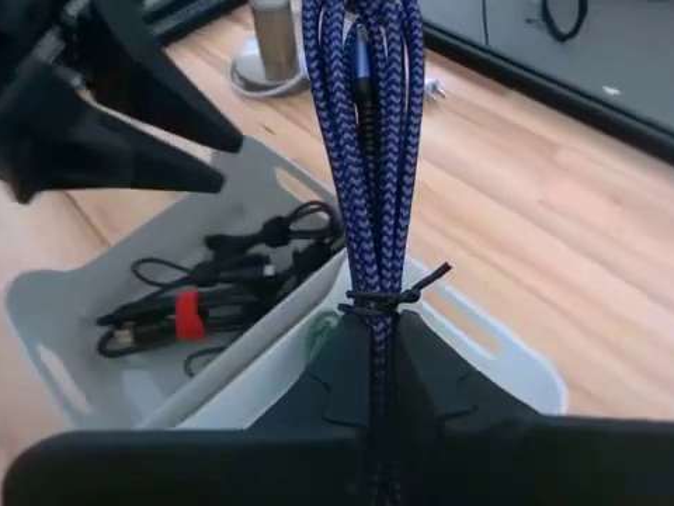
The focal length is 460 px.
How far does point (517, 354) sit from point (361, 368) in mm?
186

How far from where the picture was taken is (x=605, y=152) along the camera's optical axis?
0.405 meters

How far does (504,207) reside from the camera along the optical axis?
1.245 ft

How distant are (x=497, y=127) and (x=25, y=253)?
17.34 inches

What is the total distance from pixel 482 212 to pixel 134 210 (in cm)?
30.4

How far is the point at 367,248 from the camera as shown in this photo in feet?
0.344

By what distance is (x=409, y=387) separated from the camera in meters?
0.075

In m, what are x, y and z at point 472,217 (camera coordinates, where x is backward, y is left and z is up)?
(-0.376, -0.111, 0.029)

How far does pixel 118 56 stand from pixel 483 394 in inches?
7.16

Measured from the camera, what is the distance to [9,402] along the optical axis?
0.315m

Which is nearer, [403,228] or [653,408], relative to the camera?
[403,228]

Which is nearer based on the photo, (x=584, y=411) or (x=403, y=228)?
(x=403, y=228)

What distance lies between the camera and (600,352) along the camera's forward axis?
12.11 inches

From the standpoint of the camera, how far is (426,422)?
6.8 cm

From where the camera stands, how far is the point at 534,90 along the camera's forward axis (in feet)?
1.461

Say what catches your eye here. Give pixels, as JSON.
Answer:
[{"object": "black twist tie", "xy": [384, 298]}, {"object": "bundled blue braided USB cable", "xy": [367, 141]}]

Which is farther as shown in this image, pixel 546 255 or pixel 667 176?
pixel 667 176

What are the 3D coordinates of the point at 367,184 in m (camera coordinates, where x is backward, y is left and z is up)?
(-0.108, -0.007, 0.016)
